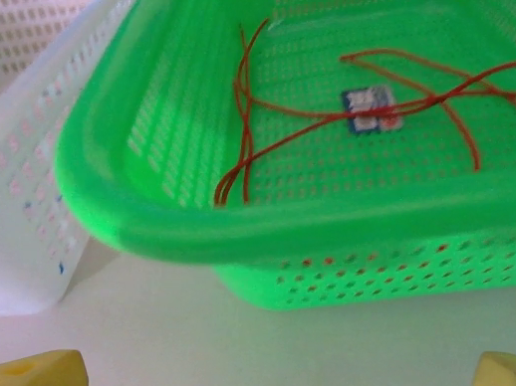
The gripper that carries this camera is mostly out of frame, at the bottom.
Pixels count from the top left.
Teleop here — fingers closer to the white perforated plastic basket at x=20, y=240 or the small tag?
the white perforated plastic basket

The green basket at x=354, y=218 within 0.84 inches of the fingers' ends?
no

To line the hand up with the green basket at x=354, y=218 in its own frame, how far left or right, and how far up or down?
0.7 inches right, then 1.4 inches up

